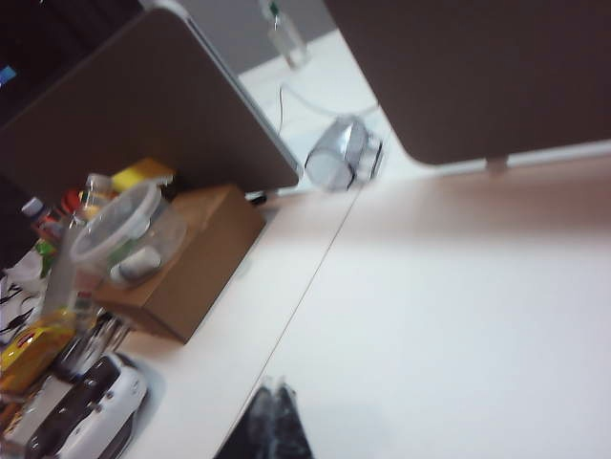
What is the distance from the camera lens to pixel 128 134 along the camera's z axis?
2.668 ft

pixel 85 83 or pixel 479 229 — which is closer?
pixel 479 229

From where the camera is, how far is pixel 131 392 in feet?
1.798

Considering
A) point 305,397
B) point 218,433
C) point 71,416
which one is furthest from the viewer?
point 71,416

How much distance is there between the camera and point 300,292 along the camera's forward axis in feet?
1.879

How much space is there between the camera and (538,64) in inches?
15.31

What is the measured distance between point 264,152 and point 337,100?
0.342 metres

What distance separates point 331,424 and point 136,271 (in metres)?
0.363

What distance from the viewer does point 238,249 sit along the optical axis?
704mm

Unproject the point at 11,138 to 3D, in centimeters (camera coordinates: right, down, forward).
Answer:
(-72.0, -21.6, 104.8)

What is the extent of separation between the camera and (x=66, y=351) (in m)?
0.714

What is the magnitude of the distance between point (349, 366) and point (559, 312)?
0.200 metres

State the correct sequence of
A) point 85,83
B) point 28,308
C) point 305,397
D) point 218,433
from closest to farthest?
point 305,397 < point 218,433 < point 85,83 < point 28,308

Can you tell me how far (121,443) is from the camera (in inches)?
21.29

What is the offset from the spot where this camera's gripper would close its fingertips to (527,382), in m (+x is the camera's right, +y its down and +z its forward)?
(0.180, 0.084, 0.249)

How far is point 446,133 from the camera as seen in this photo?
0.496m

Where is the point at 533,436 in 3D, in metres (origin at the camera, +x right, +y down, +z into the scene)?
(0.162, 0.152, 0.318)

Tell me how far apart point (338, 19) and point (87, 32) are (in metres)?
2.667

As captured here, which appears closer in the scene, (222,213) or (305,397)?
(305,397)

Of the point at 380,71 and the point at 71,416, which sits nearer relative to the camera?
the point at 380,71

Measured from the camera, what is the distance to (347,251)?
0.577 metres

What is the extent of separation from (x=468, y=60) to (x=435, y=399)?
31.1 cm

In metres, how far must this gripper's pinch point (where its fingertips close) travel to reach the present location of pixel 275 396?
0.407

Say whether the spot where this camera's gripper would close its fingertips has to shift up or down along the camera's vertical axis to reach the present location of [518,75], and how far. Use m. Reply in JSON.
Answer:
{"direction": "up", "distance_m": 0.179}

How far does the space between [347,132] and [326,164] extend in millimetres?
63

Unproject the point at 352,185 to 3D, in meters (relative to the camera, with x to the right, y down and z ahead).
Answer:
(0.066, -0.066, 0.680)

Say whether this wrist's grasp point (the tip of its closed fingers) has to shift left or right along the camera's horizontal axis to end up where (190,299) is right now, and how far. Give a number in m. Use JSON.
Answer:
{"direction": "left", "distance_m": 0.168}
